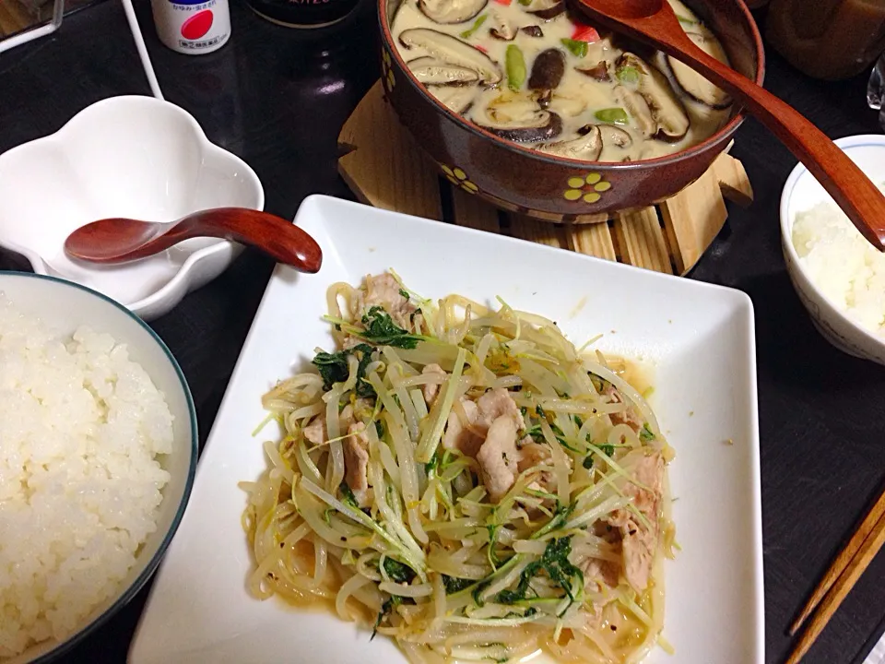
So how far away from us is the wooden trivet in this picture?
Around 50.5 cm.
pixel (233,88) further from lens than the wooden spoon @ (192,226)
Yes.
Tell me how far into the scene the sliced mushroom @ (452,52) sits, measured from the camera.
Around 49.1 cm.
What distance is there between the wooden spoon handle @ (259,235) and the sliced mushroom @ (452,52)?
Around 13.9 cm.
